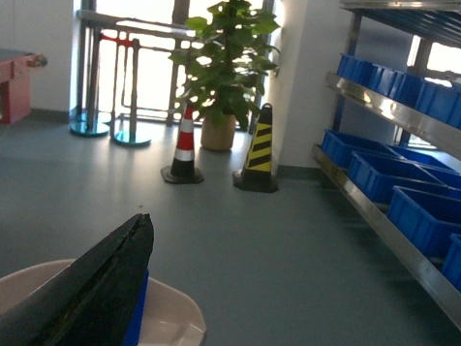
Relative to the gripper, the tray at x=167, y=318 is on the left.
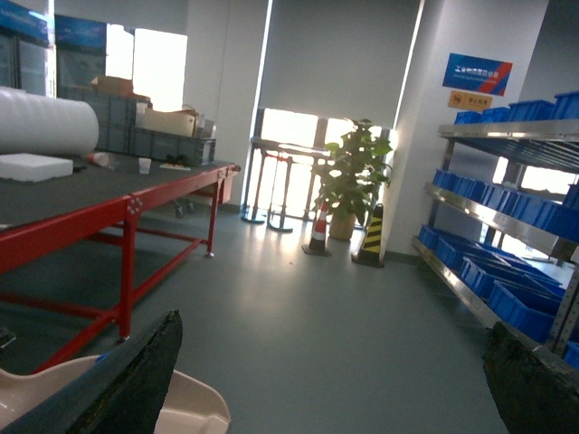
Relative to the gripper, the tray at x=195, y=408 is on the left.
